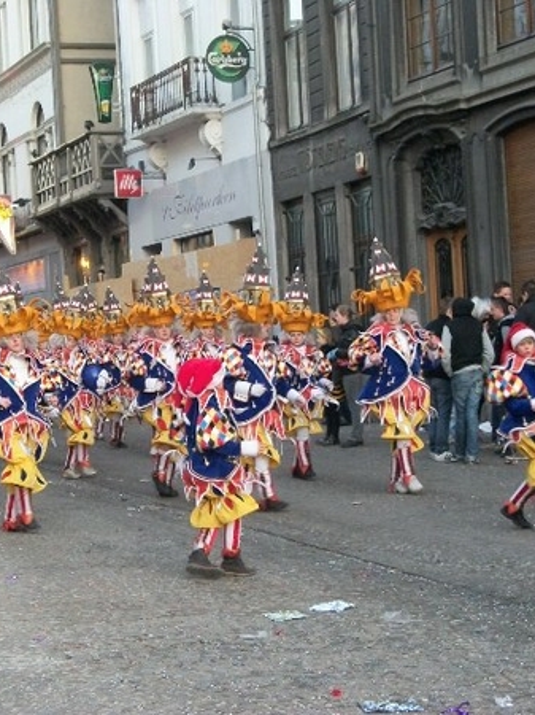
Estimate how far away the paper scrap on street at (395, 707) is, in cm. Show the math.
Endpoints: (359, 708), (423, 708)
True span ≈ 27.5 cm
Span in pixels = 423 − 359 = 64 px
Focal length ≈ 1620 px
Distance = focal length × true span ÷ span in pixels = 1620 × 27.5 ÷ 64 = 696.1 cm
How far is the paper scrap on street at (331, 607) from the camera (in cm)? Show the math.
Endpoints: (309, 606), (354, 606)
True span ≈ 25.7 cm
Span in pixels = 354 − 309 = 45 px
Distance = focal length × true span ÷ span in pixels = 1620 × 25.7 ÷ 45 = 925.2 cm
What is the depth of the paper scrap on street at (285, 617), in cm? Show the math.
Endpoints: (266, 618), (305, 613)
True span ≈ 21.9 cm
Span in pixels = √((305 − 266)² + (618 − 613)²) = 39 px
Distance = focal length × true span ÷ span in pixels = 1620 × 21.9 ÷ 39 = 909.7 cm
